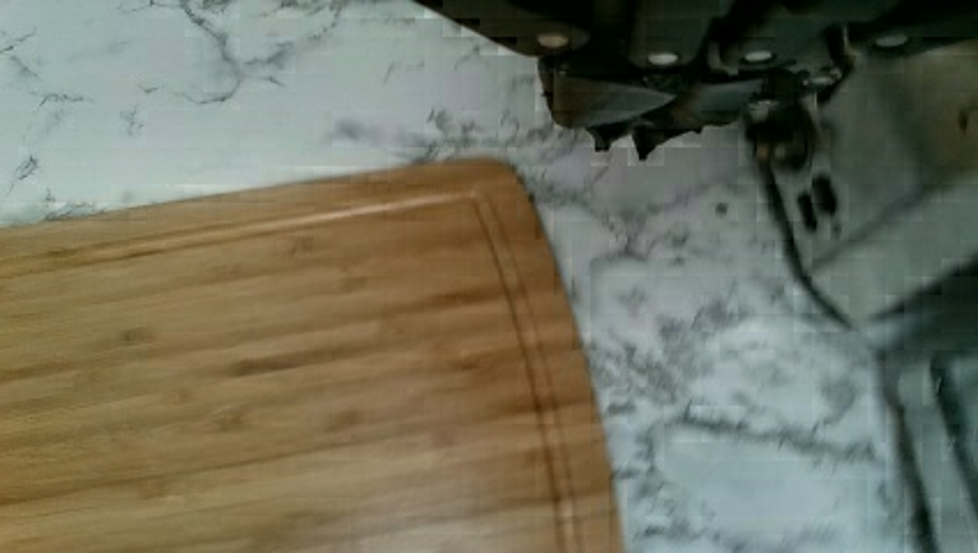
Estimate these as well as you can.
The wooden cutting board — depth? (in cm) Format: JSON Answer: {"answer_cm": 31.0}
